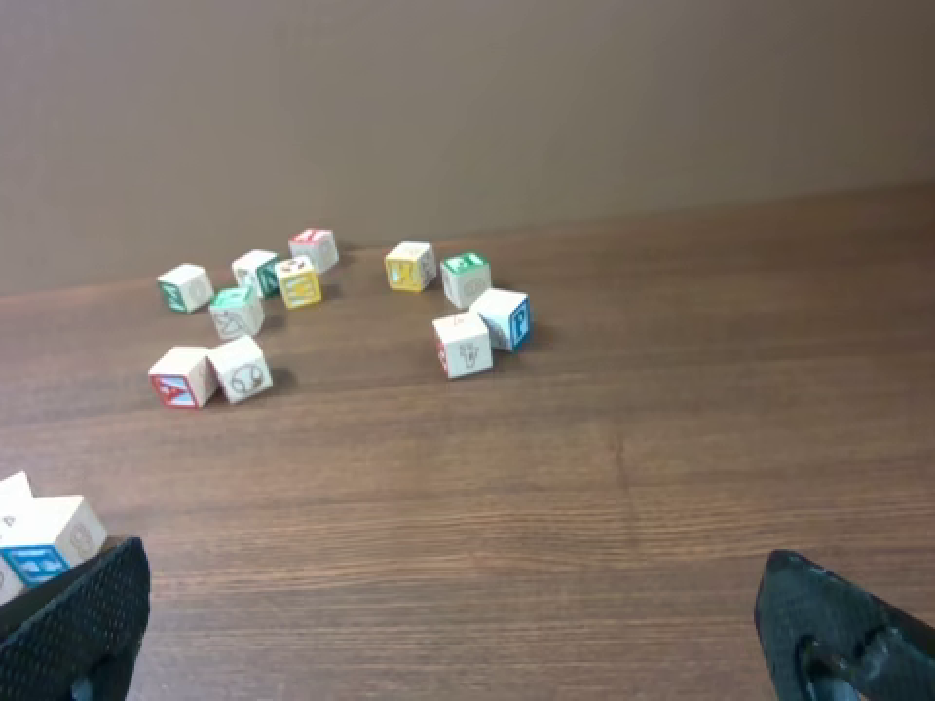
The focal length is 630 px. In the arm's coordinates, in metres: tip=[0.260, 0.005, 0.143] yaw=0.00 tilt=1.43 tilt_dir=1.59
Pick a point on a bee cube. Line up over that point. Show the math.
Bee cube: pixel (410, 261)
Going straight down, the gripper lands: below the image
Gap right in the image ≈ -0.054 m
Gap up in the image ≈ 0.406 m
Image right, in the arm's axes = (cos(yaw), sin(yaw)) = (cos(0.00), sin(0.00)) = (1.000, 0.000)
Image up, in the arm's axes = (-sin(yaw), cos(yaw)) = (0.000, 1.000)
Move = gap right × image right + gap up × image up = -0.054 × (1.000, 0.000) + 0.406 × (0.000, 1.000) = (-0.054, 0.406) m
New position = tip + move = (0.260, 0.005) + (-0.054, 0.406) = (0.206, 0.411) m
Length of the move = √((-0.054)² + 0.406²) = 0.410 m
Lined up to begin with (within 0.02 m)? 0.410 ≥ 0.02, so no
